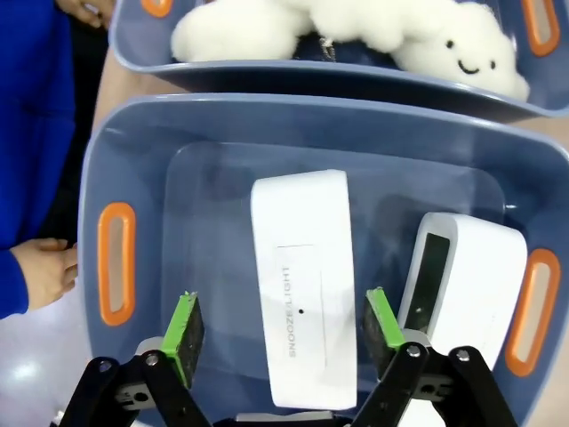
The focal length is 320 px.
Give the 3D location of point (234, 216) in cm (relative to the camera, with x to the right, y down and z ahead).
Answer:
(-3.7, -0.1, 23.5)

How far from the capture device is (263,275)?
0.514ft

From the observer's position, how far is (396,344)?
0.337 feet

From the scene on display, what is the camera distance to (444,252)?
0.505 feet

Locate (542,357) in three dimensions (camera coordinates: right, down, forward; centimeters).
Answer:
(15.3, 8.2, 13.3)

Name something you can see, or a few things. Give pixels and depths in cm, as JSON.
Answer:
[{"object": "basket", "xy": [116, 178], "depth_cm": 18.1}]

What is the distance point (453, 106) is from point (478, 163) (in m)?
0.06

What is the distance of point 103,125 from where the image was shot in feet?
0.51

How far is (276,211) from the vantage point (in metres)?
0.15

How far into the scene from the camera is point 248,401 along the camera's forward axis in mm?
205

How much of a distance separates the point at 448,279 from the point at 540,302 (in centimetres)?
7.8

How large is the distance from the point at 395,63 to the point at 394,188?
94 millimetres

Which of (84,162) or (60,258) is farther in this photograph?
(60,258)

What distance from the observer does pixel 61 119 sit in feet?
1.07

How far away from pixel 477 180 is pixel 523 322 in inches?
4.22

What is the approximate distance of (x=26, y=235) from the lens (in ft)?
1.04

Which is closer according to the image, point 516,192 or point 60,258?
point 516,192

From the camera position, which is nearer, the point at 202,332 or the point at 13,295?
the point at 202,332
